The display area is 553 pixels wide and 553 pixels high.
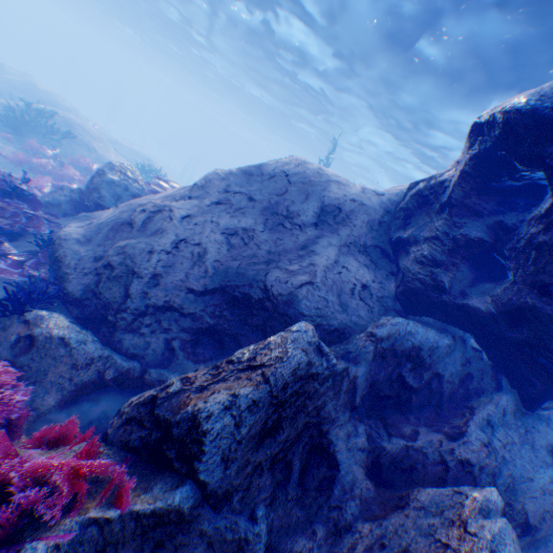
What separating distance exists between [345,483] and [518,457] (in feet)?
7.32

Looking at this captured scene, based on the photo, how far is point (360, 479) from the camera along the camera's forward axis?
3.32 metres

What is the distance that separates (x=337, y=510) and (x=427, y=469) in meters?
1.26

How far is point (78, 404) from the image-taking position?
4.03 metres

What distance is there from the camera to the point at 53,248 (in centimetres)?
591

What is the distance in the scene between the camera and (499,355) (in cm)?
427

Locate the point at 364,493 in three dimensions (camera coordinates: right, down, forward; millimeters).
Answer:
(924, 2255, 3247)

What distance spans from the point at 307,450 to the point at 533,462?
2.87 m

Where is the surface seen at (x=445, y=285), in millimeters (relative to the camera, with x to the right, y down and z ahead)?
(2442, 117, 4328)

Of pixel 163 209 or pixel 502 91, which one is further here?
pixel 502 91

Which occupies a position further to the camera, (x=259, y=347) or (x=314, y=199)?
(x=314, y=199)

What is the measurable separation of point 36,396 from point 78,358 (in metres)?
0.57

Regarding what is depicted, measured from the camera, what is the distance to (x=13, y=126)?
1265 cm

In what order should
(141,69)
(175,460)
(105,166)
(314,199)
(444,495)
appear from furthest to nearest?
(141,69) > (105,166) > (314,199) > (444,495) > (175,460)

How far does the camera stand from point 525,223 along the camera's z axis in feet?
12.6

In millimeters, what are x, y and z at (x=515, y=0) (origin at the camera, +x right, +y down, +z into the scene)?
(6126, -7080, 7361)

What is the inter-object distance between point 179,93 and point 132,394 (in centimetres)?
7616

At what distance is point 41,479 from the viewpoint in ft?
8.13

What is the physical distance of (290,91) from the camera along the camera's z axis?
23.4 m

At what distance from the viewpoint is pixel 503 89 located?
10355 millimetres

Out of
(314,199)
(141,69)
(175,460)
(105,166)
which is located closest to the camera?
(175,460)

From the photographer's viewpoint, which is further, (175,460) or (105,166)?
(105,166)

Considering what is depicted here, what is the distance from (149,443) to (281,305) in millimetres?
2313
